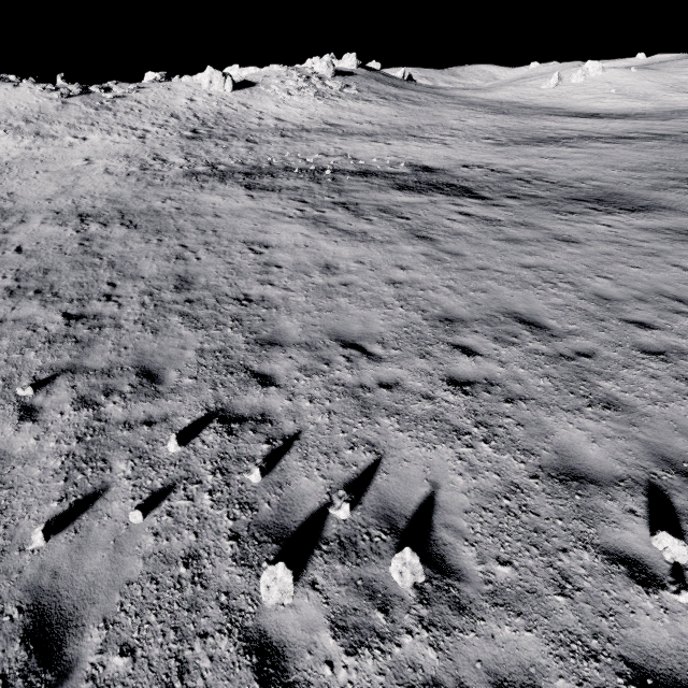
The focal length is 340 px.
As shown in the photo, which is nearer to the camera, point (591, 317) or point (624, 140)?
point (591, 317)

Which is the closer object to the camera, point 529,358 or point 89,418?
point 89,418

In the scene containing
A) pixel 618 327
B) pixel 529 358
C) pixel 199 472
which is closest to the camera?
pixel 199 472

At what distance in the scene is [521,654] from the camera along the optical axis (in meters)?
3.36

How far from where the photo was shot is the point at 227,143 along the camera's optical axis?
29328 millimetres

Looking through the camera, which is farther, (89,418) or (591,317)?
(591,317)

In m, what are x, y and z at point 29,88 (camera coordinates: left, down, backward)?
(34.36, -27.90, -37.59)

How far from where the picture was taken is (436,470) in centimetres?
496

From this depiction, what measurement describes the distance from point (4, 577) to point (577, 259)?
45.4 feet

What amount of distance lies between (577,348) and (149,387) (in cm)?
852

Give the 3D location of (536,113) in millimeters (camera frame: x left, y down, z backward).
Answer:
(-24488, -29263, -43656)

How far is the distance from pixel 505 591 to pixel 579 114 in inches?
2409

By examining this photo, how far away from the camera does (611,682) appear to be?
3186 mm

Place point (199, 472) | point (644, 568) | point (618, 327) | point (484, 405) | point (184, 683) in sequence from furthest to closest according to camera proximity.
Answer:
point (618, 327) > point (484, 405) > point (199, 472) > point (644, 568) > point (184, 683)

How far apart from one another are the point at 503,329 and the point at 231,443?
6.10 meters

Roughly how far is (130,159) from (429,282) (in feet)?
85.9

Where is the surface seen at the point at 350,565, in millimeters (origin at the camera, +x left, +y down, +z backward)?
(-82, 2591, -4016)

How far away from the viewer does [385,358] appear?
23.0 feet

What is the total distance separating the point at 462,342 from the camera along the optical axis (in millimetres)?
7352

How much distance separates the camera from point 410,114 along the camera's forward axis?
135 ft

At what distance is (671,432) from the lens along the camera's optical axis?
211 inches

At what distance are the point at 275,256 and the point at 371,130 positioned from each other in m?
29.6

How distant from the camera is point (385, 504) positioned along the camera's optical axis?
459 centimetres
